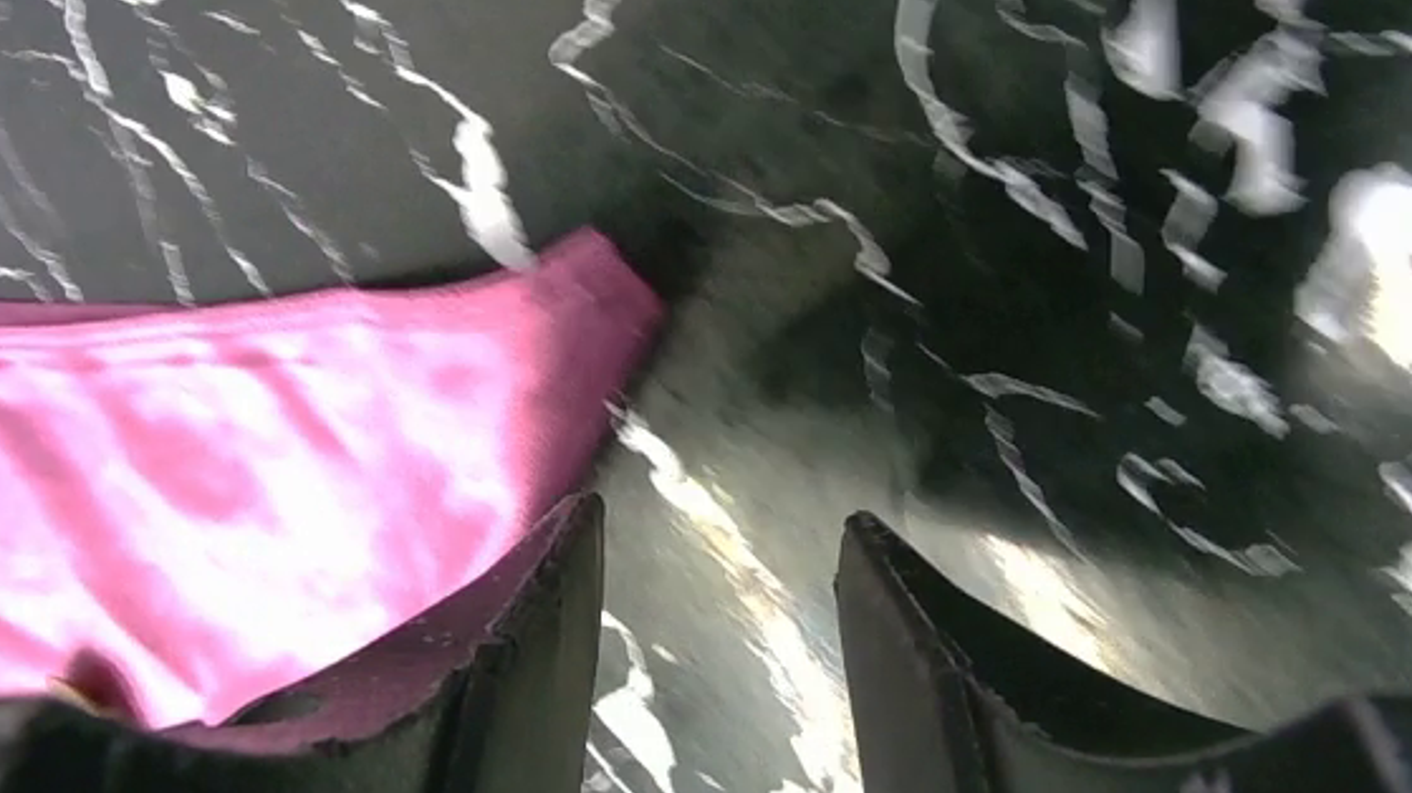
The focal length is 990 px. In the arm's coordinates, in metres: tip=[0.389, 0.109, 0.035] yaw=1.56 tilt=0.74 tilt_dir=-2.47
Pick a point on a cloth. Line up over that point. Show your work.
Cloth: pixel (188, 506)
Spot straight below the gripper: (781, 480)
Error right in the picture ≈ -0.172 m
Error up in the picture ≈ -0.040 m
Picture right, in the arm's axes = (cos(yaw), sin(yaw)) = (cos(1.56), sin(1.56)) = (0.011, 1.000)
Picture up, in the arm's axes = (-sin(yaw), cos(yaw)) = (-1.000, 0.011)
Move = error right × picture right + error up × picture up = -0.172 × (0.011, 1.000) + (-0.040) × (-1.000, 0.011) = (0.038, -0.172) m
New position = tip + move = (0.389, 0.109) + (0.038, -0.172) = (0.427, -0.063) m
Distance to move = √(0.038² + (-0.172)²) = 0.176 m
Lined up to begin with (within 0.02 m)? 0.176 ≥ 0.02, so no
